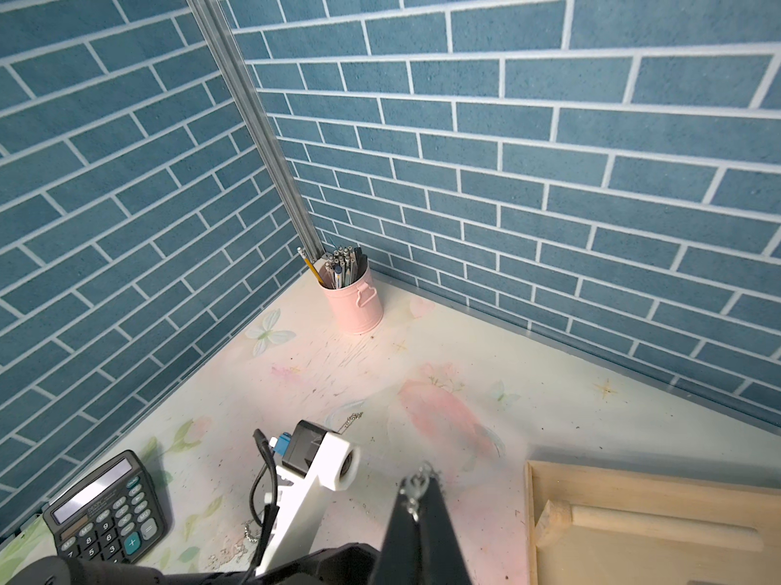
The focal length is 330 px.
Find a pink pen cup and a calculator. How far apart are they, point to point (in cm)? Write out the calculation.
Pink pen cup: pixel (356, 301), depth ≈ 57.8 cm
Calculator: pixel (105, 520), depth ≈ 46.0 cm
Gap in the image plane ≈ 43.9 cm
Depth gap = 57.8 − 46.0 = 11.8 cm
Straight-line distance = √(gap in the image plane² + depth gap²) = √(43.9² + 11.8²) = 45.5 cm
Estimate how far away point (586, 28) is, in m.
0.30
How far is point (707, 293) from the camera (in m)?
0.38
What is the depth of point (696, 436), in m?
0.44
